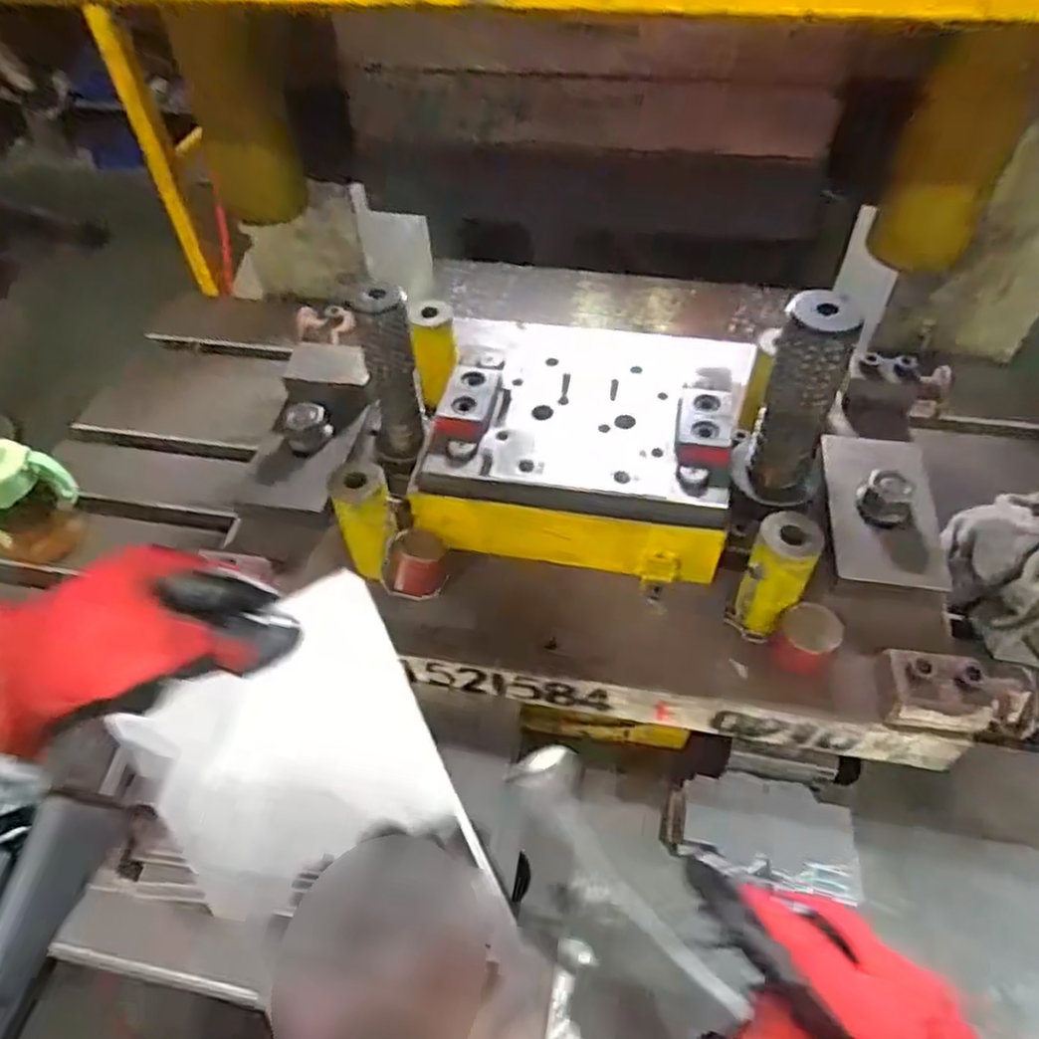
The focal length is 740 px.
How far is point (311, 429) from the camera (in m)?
0.625
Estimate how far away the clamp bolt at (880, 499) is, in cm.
57.1
